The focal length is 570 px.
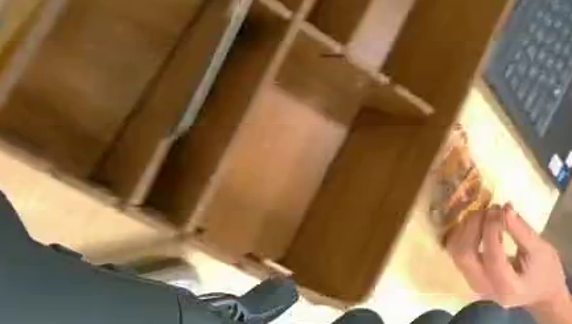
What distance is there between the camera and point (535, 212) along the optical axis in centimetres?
66.4

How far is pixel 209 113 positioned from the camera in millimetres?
278

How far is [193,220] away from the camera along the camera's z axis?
0.808 feet

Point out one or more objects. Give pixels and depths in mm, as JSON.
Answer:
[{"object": "cards", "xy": [457, 192], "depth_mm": 514}]

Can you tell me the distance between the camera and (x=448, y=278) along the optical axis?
568 millimetres
